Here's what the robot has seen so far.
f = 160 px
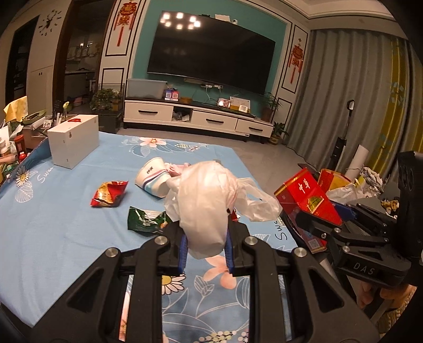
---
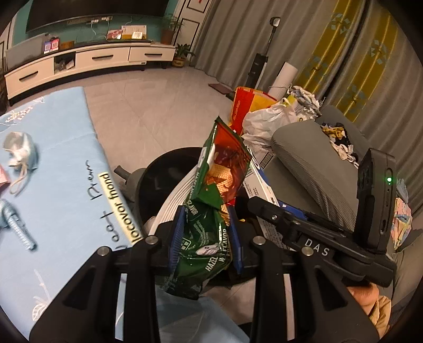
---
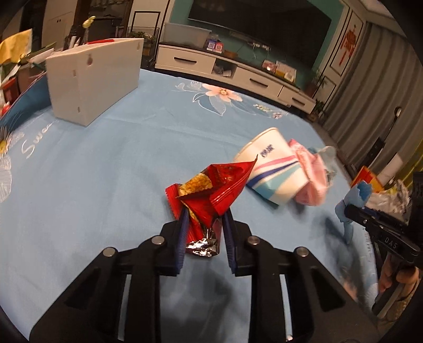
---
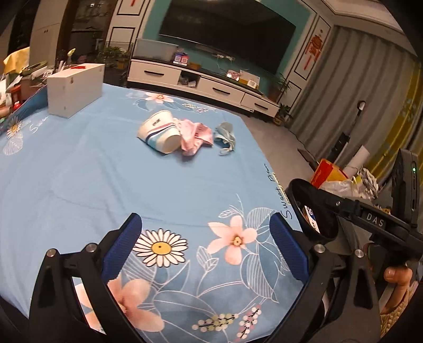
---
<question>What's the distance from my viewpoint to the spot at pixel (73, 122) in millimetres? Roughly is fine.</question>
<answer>301 millimetres</answer>
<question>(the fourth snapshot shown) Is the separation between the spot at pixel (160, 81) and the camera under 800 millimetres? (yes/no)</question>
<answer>no</answer>
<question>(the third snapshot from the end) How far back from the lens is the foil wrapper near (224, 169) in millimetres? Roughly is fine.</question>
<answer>112 millimetres</answer>
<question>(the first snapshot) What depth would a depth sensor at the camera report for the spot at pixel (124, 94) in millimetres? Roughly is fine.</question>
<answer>1727 millimetres</answer>
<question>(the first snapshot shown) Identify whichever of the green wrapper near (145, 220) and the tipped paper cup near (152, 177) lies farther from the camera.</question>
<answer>the tipped paper cup</answer>
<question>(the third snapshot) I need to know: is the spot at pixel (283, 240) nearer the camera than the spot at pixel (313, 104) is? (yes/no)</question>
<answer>yes</answer>
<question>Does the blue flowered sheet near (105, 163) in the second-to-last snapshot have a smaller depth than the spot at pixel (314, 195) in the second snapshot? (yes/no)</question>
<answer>yes</answer>
